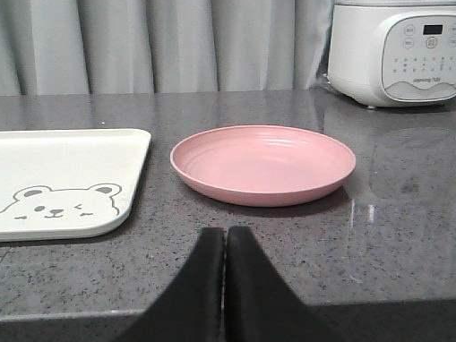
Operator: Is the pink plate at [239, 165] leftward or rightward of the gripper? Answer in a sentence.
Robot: To reach the pink plate at [239, 165], the hand has to go right.
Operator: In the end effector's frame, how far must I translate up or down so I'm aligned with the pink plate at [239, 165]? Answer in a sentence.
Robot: The TCP, moving up or down in the end effector's frame to center on the pink plate at [239, 165], needs to go 12.7 cm down.
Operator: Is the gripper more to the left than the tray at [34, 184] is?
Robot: no
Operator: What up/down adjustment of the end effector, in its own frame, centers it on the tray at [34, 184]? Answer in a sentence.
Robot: The up/down move of the end effector in its own frame that lines it up with the tray at [34, 184] is 13.2 cm down.
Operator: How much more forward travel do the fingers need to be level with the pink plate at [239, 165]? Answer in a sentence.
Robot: Along the gripper's pointing direction, the pink plate at [239, 165] lies ahead of the fingertips by 36.0 cm.
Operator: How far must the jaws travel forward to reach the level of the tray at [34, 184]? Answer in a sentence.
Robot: Only counting the approach direction, the tray at [34, 184] is forward of the fingertip plane by 32.3 cm.
